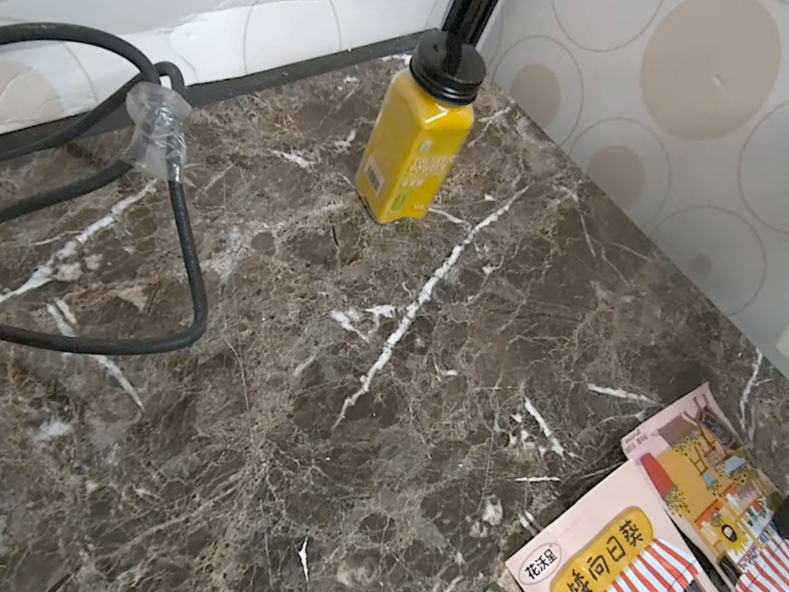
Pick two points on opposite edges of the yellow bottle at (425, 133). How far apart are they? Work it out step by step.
Real size ≈ 5.3 cm
Edges: (380, 111), (459, 150)
Size in the image = √((459 − 380)² + (150 − 111)²) = 88 px
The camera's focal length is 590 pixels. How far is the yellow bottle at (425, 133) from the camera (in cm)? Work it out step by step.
Distance from the camera = focal length × real size / size in the image = 590 × 5.3 / 88 = 35.5 cm
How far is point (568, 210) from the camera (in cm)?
48.8
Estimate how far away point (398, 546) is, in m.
0.300
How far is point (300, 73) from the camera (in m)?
0.469
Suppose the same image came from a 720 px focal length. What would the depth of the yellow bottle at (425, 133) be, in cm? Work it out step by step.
Distance from the camera = focal length × real size / size in the image = 720 × 5.3 / 88 = 43.4 cm
